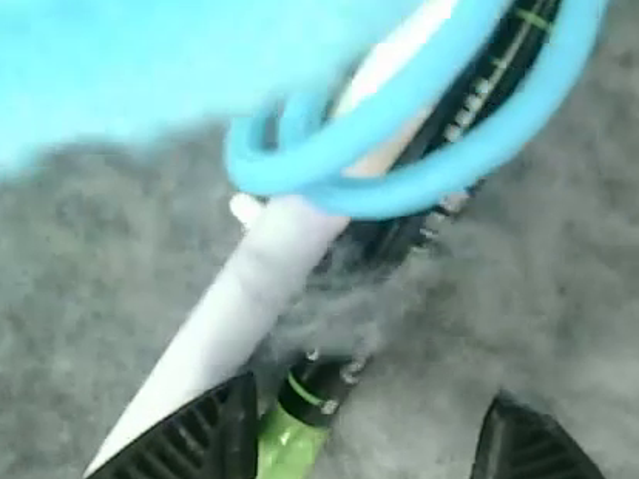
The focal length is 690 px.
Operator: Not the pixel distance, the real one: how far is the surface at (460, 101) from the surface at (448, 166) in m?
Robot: Roughly 0.013m
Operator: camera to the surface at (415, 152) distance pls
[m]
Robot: Roughly 0.103m
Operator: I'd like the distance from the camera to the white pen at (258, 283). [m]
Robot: Roughly 0.111m
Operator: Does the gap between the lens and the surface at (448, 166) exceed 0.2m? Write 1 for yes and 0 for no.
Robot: 0
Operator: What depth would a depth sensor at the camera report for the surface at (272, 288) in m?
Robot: Roughly 0.111m
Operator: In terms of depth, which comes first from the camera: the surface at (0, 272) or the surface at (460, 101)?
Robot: The surface at (460, 101)
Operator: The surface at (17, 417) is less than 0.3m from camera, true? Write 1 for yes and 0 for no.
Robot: 1
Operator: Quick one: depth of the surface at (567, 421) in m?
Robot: Roughly 0.120m
